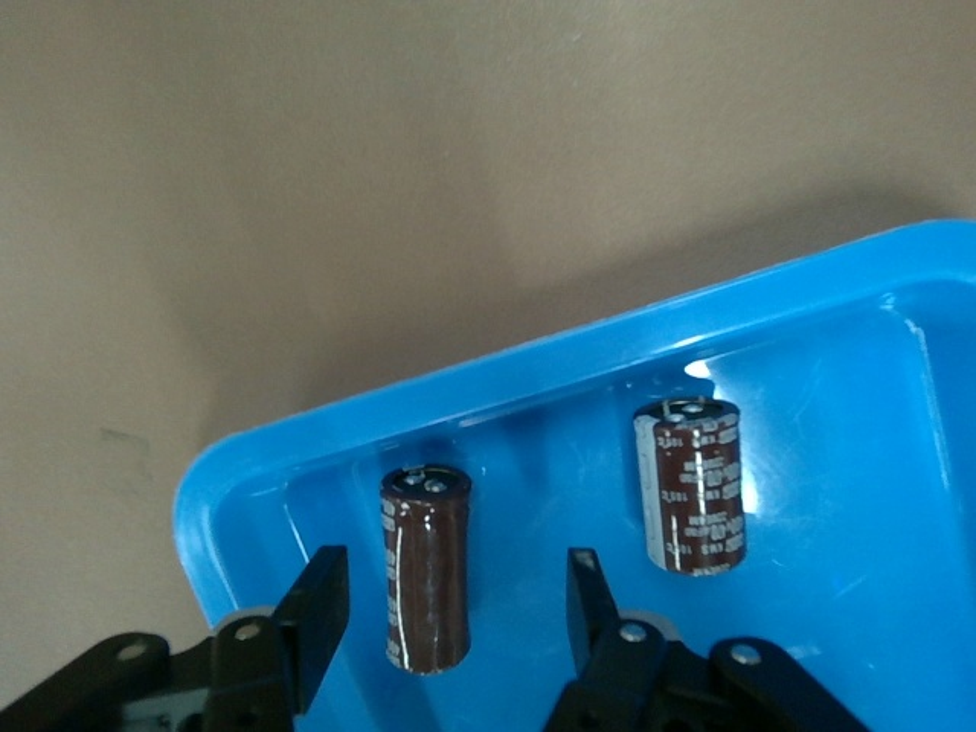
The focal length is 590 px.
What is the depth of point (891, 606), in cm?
19.4
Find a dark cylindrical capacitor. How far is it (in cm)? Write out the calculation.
Position in the image: (424, 499)
Edge pixels: (426, 465), (426, 673)
Span in pixels = 673 - 465 = 208 px
Physical span ~ 6.6 cm
Depth = focal length * physical span / span in pixels = 590 * 6.6 / 208 = 18.7 cm
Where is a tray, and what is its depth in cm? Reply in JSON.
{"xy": [842, 349], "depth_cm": 17.8}
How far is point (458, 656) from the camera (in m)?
0.192
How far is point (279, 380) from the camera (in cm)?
20.7
